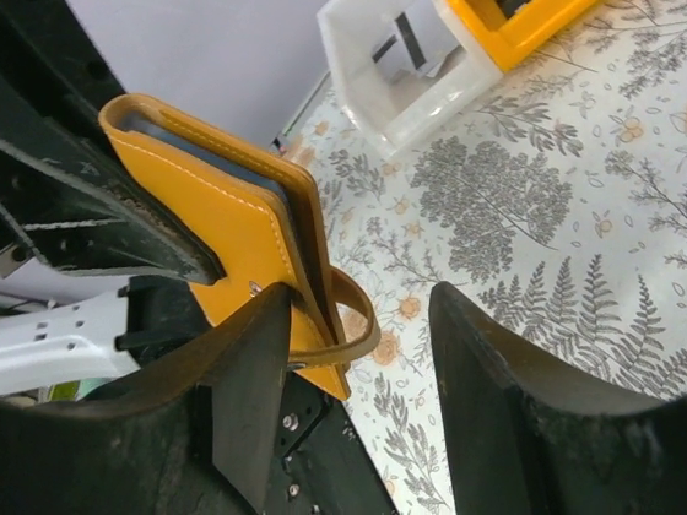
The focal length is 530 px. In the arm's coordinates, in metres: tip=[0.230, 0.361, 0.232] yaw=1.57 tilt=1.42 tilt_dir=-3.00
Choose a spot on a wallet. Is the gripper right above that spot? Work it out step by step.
Wallet: pixel (236, 233)
Where the gripper would land: (359, 291)
Offset right in the image: about -0.017 m
Offset up in the image: about 0.013 m
Image right, in the arm's axes = (cos(yaw), sin(yaw)) = (cos(1.57), sin(1.57)) = (0.001, 1.000)
Image up, in the arm's axes = (-sin(yaw), cos(yaw)) = (-1.000, 0.001)
Move = offset right * image right + offset up * image up = -0.017 * (0.001, 1.000) + 0.013 * (-1.000, 0.001) = (-0.013, -0.017) m
New position = tip + move = (0.230, 0.361) + (-0.013, -0.017) = (0.217, 0.344) m
Length of the move = sqrt((-0.013)^2 + (-0.017)^2) = 0.021 m
Lined up (within 0.02 m)? 0.021 >= 0.02, so no
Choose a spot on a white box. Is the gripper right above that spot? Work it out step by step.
White box: pixel (395, 49)
Where the gripper would land: (359, 291)
Offset right in the image: about -0.143 m (as if seen from straight overhead; perspective puts the point's pixel right of the landing spot)
Offset up in the image: about 0.349 m
Image right, in the arm's axes = (cos(yaw), sin(yaw)) = (cos(1.57), sin(1.57)) = (0.001, 1.000)
Image up, in the arm's axes = (-sin(yaw), cos(yaw)) = (-1.000, 0.001)
Move = offset right * image right + offset up * image up = -0.143 * (0.001, 1.000) + 0.349 * (-1.000, 0.001) = (-0.349, -0.143) m
New position = tip + move = (0.230, 0.361) + (-0.349, -0.143) = (-0.119, 0.218) m
Length of the move = sqrt((-0.349)^2 + (-0.143)^2) = 0.377 m
Lined up (within 0.02 m)? 0.377 >= 0.02, so no
